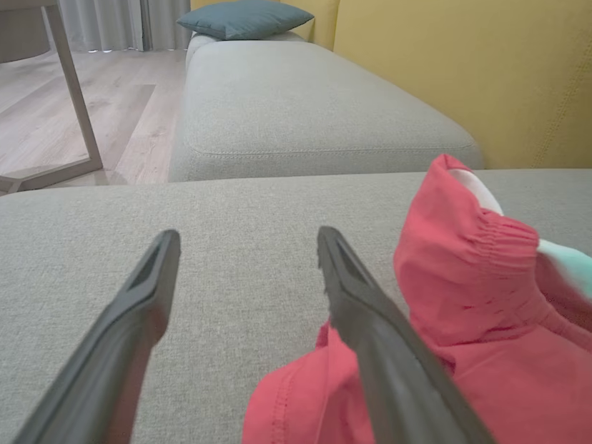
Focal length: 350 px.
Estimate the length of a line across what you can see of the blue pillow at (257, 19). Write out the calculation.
Actual size ~ 64.4 cm
Endpoints: (178, 19), (312, 19)
Size in the image = 312 - 178 = 134 px
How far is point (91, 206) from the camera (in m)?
0.360
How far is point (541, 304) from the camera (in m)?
0.145
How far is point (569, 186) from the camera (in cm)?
38.5
